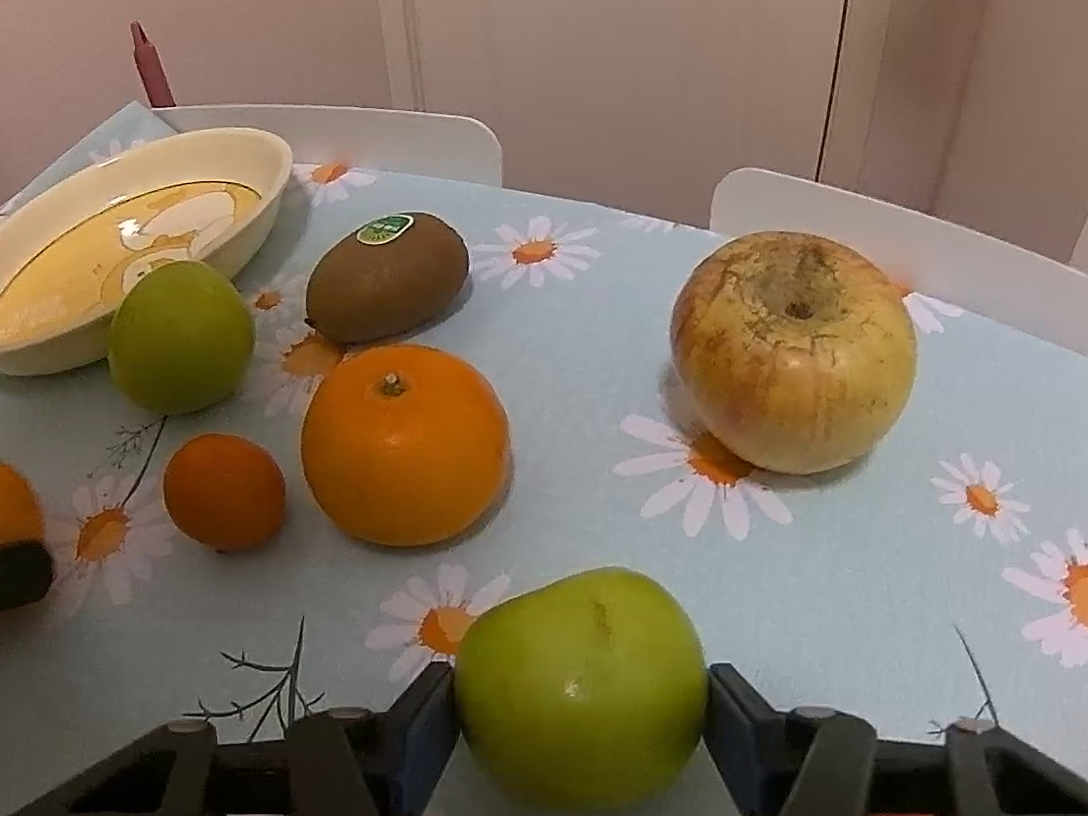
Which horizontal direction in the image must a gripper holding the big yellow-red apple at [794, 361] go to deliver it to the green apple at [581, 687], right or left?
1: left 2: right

1

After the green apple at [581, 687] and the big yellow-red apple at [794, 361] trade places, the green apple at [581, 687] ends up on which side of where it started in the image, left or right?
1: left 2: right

2

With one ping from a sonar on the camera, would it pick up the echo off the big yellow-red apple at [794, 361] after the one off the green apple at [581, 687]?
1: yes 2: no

1

